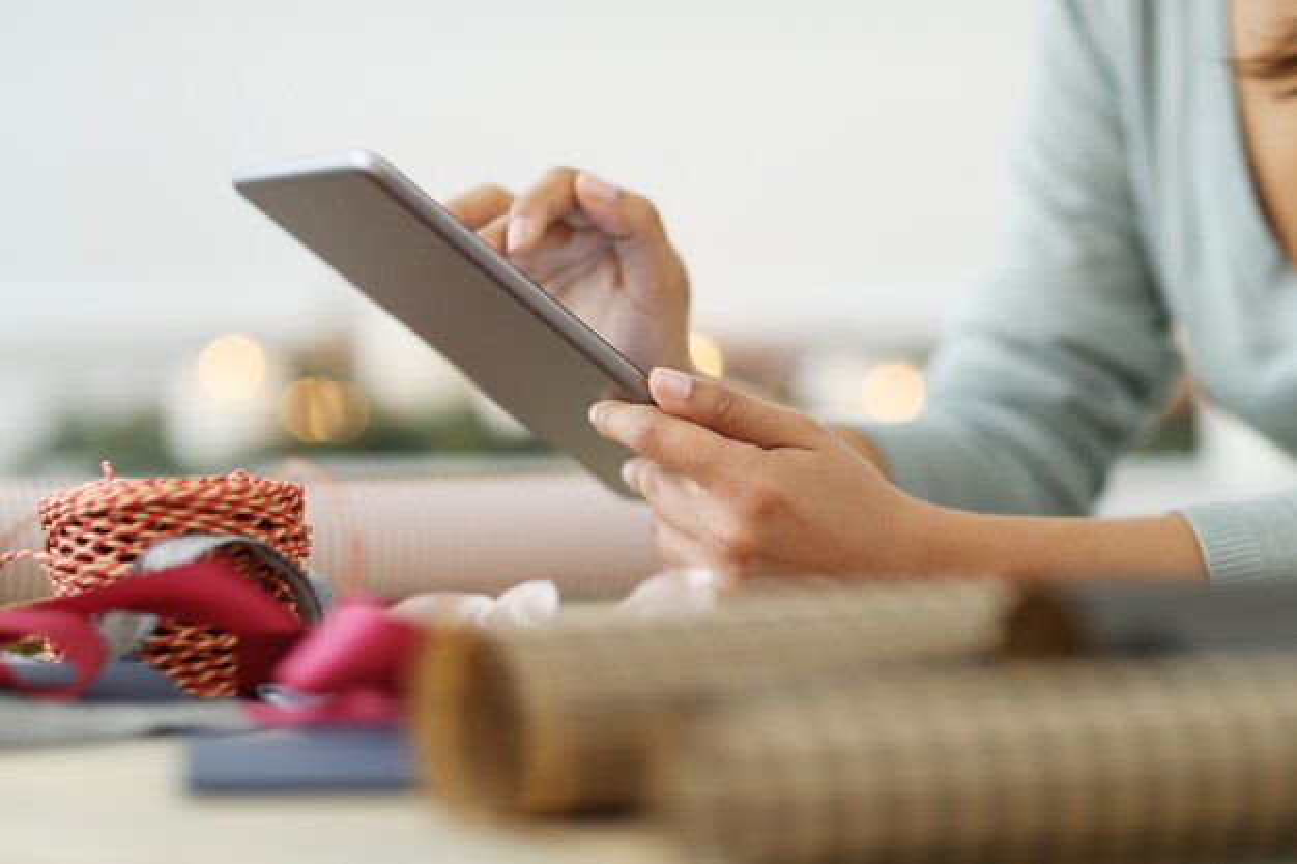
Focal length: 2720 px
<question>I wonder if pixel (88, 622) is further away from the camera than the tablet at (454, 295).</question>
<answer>No</answer>
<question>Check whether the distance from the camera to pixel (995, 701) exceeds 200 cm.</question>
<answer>No</answer>
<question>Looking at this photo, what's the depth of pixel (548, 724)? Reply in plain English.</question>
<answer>From the lens, pixel (548, 724) is about 78.1 cm away.</answer>
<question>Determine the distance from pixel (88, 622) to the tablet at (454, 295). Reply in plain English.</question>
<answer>Taking depth into account, pixel (88, 622) and the tablet at (454, 295) are 31.0 cm apart.</answer>
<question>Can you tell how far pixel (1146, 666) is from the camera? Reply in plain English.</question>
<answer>The distance between the lens and pixel (1146, 666) is 77.7 cm.</answer>
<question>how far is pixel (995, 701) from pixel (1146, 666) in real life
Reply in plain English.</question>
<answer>The vector from pixel (1146, 666) to pixel (995, 701) has a length of 4.8 cm.</answer>
